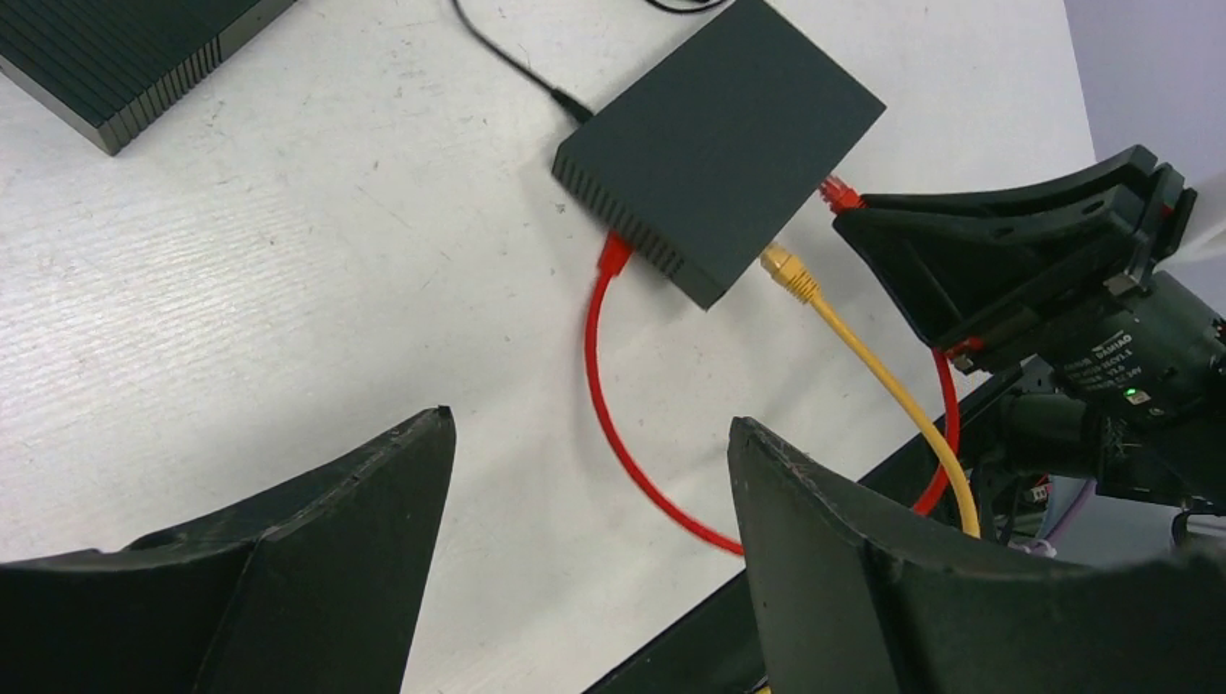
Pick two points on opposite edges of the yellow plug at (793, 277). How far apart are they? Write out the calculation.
Actual span ≈ 3.2 cm
Opposite edges: (765, 249), (813, 297)
Apparent span = √((813 − 765)² + (297 − 249)²) = 68 px
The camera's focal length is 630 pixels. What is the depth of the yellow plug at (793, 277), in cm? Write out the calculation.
Distance = focal length × actual span / apparent span = 630 × 3.2 / 68 = 29.6 cm
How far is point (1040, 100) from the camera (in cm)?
53.7
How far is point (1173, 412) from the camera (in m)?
0.254
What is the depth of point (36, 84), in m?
0.186
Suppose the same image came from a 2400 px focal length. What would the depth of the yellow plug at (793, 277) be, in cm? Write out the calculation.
Distance = focal length × actual span / apparent span = 2400 × 3.2 / 68 = 112.9 cm
